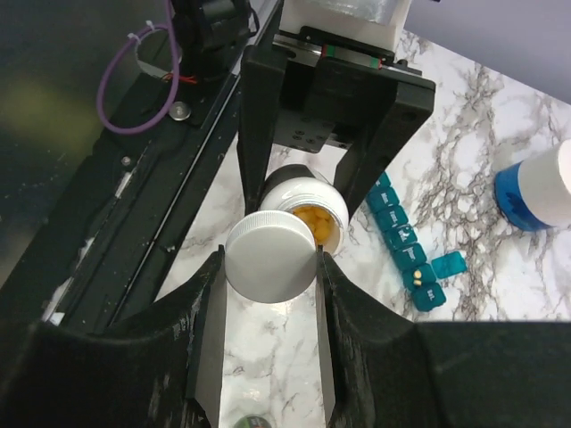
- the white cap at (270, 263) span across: 4 centimetres
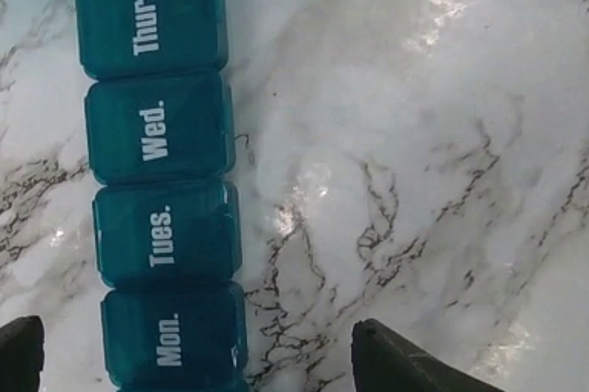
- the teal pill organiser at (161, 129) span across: 3 centimetres
